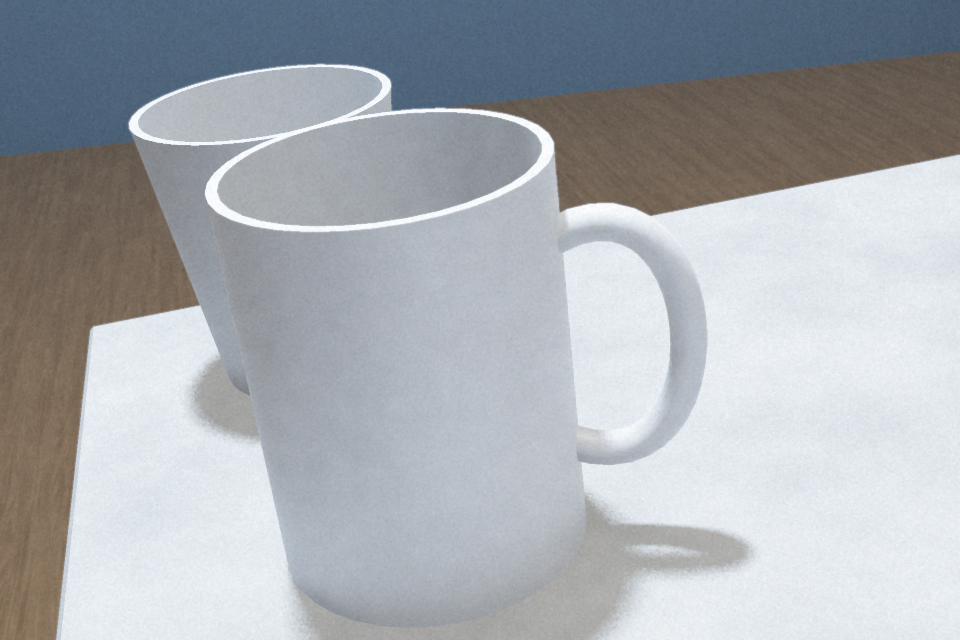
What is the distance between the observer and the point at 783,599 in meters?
0.321

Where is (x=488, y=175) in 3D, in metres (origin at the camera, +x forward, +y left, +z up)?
(0.352, -0.002, 0.041)

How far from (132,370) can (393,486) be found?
0.210 meters

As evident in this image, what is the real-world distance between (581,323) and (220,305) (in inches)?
5.44

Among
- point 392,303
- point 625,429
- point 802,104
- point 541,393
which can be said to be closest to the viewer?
point 392,303

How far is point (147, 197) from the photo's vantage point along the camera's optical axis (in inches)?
120.60

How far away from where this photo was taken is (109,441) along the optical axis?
0.435 metres

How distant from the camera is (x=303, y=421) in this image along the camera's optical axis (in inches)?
12.09

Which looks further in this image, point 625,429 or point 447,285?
point 625,429

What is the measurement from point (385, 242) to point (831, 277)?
10.39 inches

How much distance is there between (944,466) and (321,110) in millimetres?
256

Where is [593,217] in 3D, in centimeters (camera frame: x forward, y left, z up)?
(31.1, -2.9, 2.6)

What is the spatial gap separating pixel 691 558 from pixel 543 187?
0.377 feet

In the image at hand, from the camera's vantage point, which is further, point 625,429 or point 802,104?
point 802,104

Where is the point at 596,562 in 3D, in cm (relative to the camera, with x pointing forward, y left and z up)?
(34.4, -3.3, -6.8)

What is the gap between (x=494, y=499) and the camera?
1.034 feet

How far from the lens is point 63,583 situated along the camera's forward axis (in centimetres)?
36.5

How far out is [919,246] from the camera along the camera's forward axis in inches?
19.83

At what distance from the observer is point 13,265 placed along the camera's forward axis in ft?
9.015

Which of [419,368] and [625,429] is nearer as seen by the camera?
[419,368]

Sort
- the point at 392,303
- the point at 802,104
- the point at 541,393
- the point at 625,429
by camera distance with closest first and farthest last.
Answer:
the point at 392,303 → the point at 541,393 → the point at 625,429 → the point at 802,104

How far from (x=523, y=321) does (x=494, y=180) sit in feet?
0.208

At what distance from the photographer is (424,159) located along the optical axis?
1.178ft
